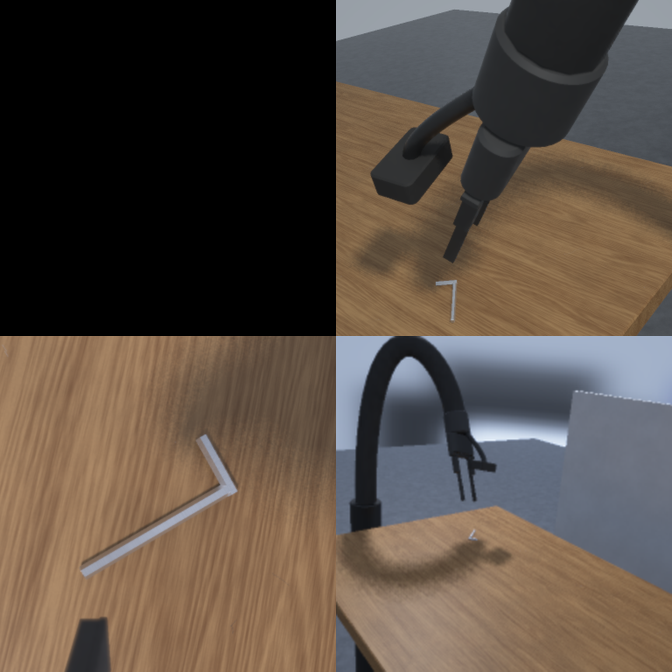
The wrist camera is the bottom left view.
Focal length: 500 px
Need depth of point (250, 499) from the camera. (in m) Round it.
Looks like 0.18 m.
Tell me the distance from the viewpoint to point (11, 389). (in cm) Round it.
It's 17 cm away.
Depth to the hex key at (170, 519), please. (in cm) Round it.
Close to 17 cm.
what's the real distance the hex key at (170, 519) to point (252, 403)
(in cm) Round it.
The distance is about 6 cm.
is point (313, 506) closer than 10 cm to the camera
no
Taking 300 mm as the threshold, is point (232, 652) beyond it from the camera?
no
